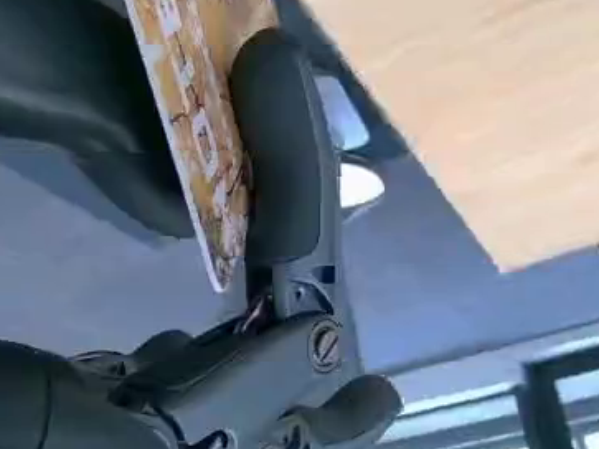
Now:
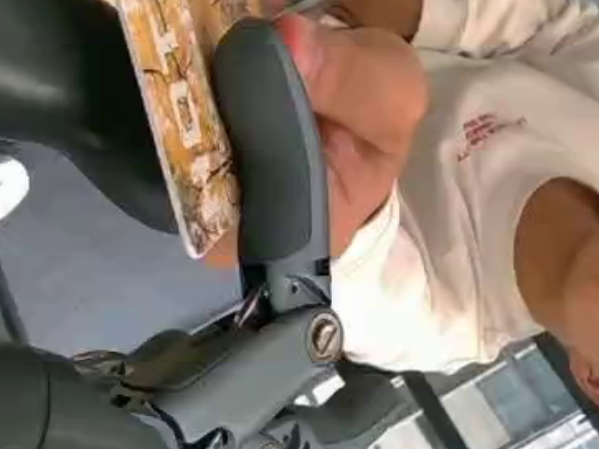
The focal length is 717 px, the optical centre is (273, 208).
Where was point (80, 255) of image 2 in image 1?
[401, 266]
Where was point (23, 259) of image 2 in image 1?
[349, 260]
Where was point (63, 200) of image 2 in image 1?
[404, 216]
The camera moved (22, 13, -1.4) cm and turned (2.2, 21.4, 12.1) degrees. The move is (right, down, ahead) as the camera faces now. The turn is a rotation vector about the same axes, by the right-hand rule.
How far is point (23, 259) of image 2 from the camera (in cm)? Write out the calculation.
Same point in image 1: (349, 260)
Lens distortion: small
Corrected for the turn = (349, 260) rotated by (-2.2, -21.4, -12.1) degrees = (91, 301)
Shift in x = 91 − 23 = 68 px
Pixels from centre = 91 − 273 = -182 px
Depth = (focal length × move right − pixels from centre × move ahead) / shift = (717 × 22 − (-182) × (-1.4)) / 68 = (15774 − 254.8) / 68 = 15519.2 / 68 = 228.2 cm
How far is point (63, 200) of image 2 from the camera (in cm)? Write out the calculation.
Same point in image 1: (404, 216)
Lens distortion: small
Corrected for the turn = (404, 216) rotated by (-2.2, -21.4, -12.1) degrees = (137, 245)
Shift in x = 137 − 63 = 74 px
Pixels from centre = 137 − 273 = -136 px
Depth = (focal length × move right − pixels from centre × move ahead) / shift = (717 × 22 − (-136) × (-1.4)) / 74 = (15774 − 190.4) / 74 = 15583.6 / 74 = 210.6 cm
